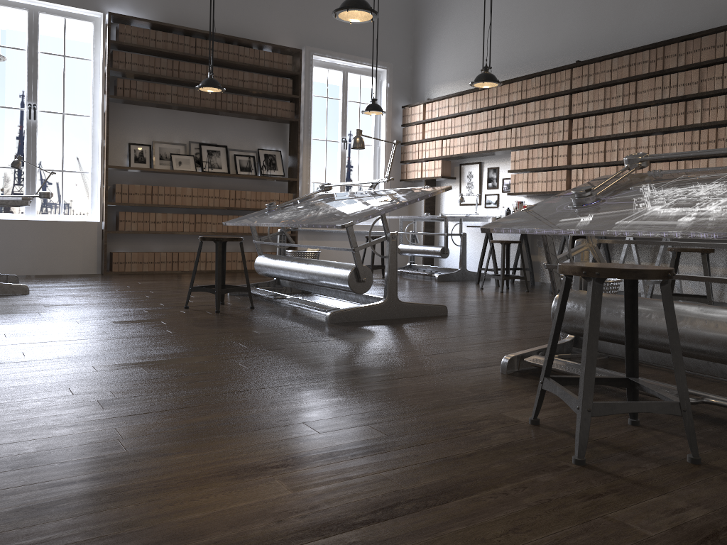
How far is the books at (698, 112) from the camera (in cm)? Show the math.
Endpoints: (697, 99), (698, 123)
Actual size: about 21.8 cm
Size in pixels = sqrt((698 - 697)^2 + (123 - 99)^2) = 24 px
Focal length: about 630 px
Distance from the camera = focal length * actual size / size in pixels = 630 * 21.8 / 24 = 572.2 cm
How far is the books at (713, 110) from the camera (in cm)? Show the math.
Endpoints: (713, 96), (713, 121)
Actual size: about 21.8 cm
Size in pixels = 121 - 96 = 25 px
Distance from the camera = focal length * actual size / size in pixels = 630 * 21.8 / 25 = 549.4 cm
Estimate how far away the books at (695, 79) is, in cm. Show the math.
Endpoints: (694, 69), (694, 93)
Actual size: about 22.0 cm
Size in pixels = 93 - 69 = 24 px
Distance from the camera = focal length * actual size / size in pixels = 630 * 22.0 / 24 = 577.5 cm
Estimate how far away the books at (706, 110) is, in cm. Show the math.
Endpoints: (705, 98), (705, 122)
Actual size: about 22.1 cm
Size in pixels = 122 - 98 = 24 px
Distance from the camera = focal length * actual size / size in pixels = 630 * 22.1 / 24 = 580.1 cm
